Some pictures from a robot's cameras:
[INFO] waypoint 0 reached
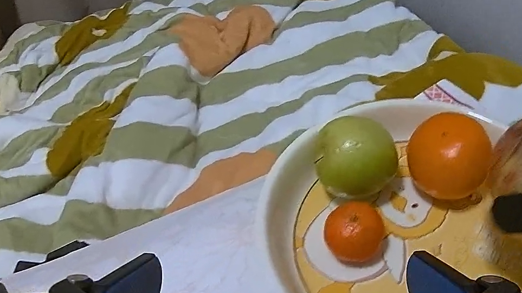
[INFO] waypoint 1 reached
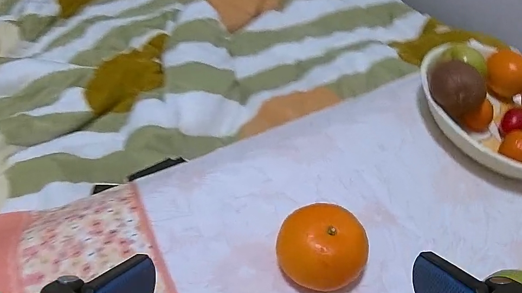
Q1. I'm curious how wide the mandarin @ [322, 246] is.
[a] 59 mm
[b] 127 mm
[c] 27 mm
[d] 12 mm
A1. a

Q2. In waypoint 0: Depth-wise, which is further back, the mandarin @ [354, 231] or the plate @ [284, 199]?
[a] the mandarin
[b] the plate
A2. b

